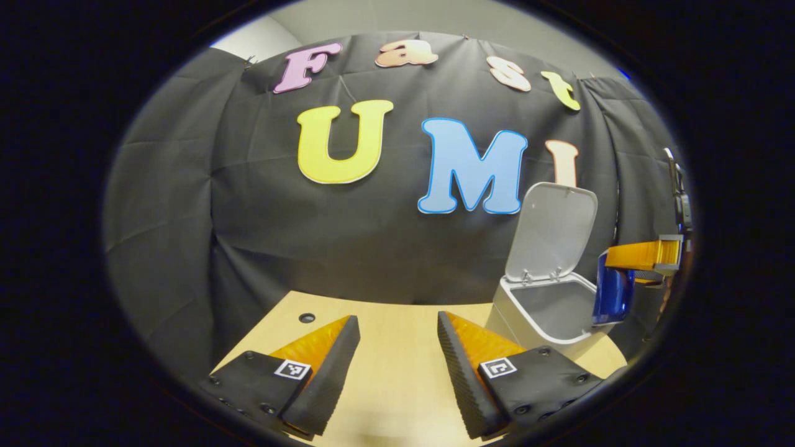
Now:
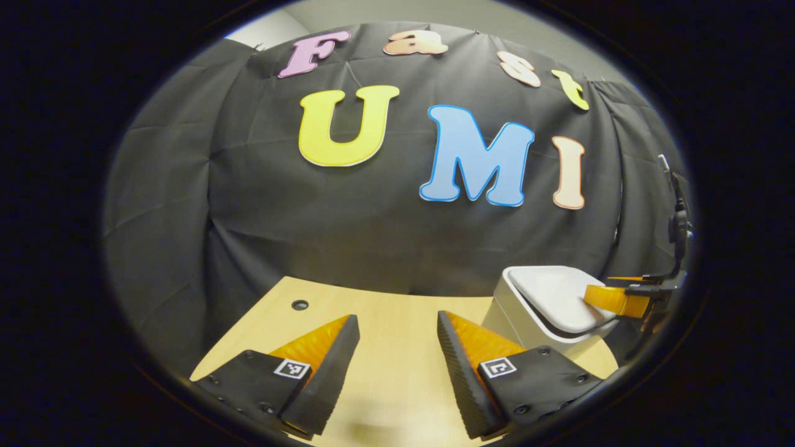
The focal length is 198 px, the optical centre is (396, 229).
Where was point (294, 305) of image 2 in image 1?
[301, 318]
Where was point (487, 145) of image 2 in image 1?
[481, 155]
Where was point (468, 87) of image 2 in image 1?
[460, 97]
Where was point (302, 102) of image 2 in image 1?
[298, 119]
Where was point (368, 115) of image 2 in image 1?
[364, 131]
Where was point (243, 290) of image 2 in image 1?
[250, 305]
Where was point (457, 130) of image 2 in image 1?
[451, 142]
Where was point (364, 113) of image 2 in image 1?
[360, 129]
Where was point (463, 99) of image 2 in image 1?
[455, 110]
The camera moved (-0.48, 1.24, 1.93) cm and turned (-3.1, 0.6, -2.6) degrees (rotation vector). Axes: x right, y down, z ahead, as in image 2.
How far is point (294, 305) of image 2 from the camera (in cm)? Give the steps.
In image 1: (301, 318)
Lens distortion: too large to triangulate
Depth by eye ≈ 56.1 cm
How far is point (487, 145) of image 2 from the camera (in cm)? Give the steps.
In image 1: (481, 155)
Lens distortion: too large to triangulate
Depth by eye ≈ 50.3 cm
